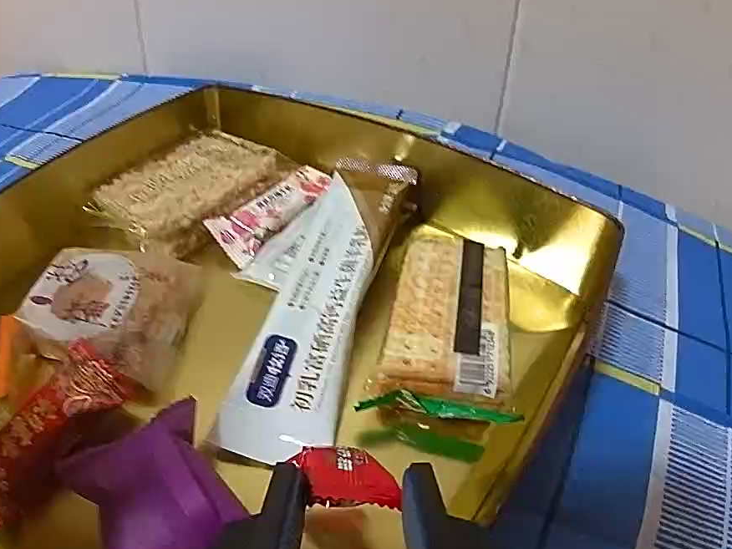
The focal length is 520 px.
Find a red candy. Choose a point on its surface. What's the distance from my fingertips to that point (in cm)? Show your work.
Where the fingertips would meet: at (356, 483), depth ≈ 12.9 cm
Red candy: at (348, 475), depth ≈ 12.8 cm
Forward = object depth − fingertip depth = 12.8 − 12.9 = -0.1 cm
Right of the fingertips ≈ -0.2 cm
Down from the fingertips ≈ -0.2 cm
Total distance = √(forward² + right² + down²) = √((-0.1)² + (-0.2)² + (-0.2)²) = 0.3 cm
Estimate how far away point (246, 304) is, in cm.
24.0
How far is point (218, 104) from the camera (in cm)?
31.4
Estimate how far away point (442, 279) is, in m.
0.217
